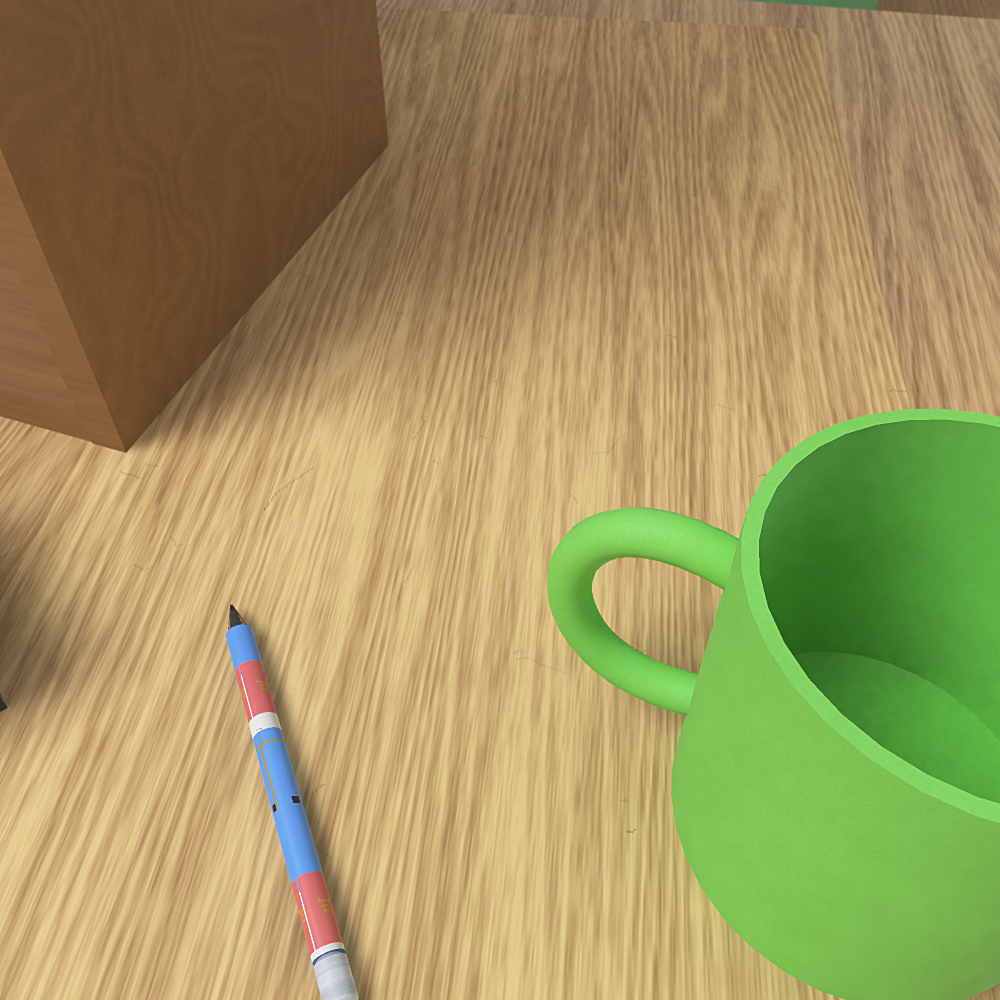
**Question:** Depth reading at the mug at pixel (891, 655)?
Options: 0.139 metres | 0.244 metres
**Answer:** 0.244 metres

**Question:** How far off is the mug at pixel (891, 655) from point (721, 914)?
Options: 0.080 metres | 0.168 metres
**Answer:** 0.080 metres

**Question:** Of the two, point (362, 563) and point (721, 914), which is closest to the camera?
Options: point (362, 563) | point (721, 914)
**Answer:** point (721, 914)

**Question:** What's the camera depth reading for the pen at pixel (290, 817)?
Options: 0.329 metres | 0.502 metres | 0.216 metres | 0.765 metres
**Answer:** 0.216 metres

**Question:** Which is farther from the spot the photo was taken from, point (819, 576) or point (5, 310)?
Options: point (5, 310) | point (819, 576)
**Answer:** point (5, 310)

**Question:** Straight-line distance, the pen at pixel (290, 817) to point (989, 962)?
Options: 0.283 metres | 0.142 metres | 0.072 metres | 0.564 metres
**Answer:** 0.142 metres

